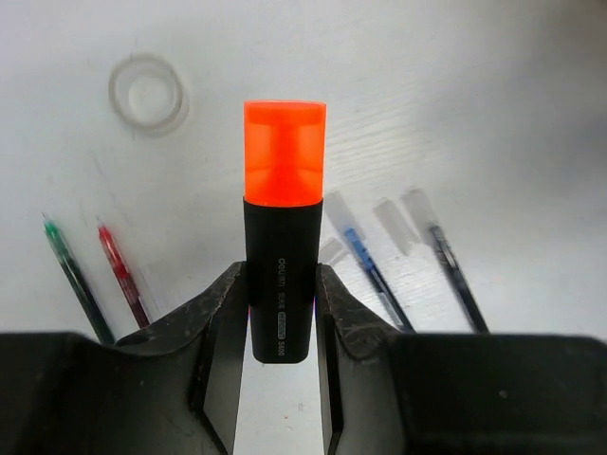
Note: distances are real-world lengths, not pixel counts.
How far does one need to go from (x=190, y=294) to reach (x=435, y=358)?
263 millimetres

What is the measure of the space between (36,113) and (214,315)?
0.26m

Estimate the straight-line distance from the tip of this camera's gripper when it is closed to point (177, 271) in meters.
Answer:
0.15

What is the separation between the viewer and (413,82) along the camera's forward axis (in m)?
0.28

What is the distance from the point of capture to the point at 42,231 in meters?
0.27

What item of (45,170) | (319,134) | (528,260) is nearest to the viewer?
(319,134)

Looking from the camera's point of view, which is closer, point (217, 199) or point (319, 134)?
point (319, 134)

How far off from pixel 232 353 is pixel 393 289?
0.670 ft

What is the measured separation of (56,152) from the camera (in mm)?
268

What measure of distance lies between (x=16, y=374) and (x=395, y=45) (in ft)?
0.99

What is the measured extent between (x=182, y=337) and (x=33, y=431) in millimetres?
45

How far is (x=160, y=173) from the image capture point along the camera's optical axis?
0.27 meters

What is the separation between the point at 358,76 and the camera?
0.28 metres

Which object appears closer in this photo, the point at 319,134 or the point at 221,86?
the point at 319,134

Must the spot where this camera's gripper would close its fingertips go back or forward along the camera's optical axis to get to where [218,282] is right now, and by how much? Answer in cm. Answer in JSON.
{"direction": "back", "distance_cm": 2.8}

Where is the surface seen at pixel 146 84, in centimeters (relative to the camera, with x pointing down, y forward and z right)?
(-10.6, 26.7, -10.8)

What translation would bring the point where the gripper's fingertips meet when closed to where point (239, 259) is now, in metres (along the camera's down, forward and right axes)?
(0.004, 0.131, -0.037)

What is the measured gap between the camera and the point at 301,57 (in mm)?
273

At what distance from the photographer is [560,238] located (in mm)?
291

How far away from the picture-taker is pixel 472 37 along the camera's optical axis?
0.912 feet

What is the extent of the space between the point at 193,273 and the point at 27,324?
0.426 ft

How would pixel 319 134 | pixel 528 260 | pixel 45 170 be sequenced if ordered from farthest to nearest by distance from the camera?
pixel 528 260, pixel 45 170, pixel 319 134

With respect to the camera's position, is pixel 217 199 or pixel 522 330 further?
pixel 522 330

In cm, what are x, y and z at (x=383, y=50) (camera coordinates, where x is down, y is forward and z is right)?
(-13.4, 27.5, 6.5)

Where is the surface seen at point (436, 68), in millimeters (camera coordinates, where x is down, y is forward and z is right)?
(-122, 278, 106)

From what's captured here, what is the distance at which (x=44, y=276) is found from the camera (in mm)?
274

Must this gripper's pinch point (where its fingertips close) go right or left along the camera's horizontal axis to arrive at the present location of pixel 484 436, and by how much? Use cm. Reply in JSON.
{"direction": "right", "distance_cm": 2.0}
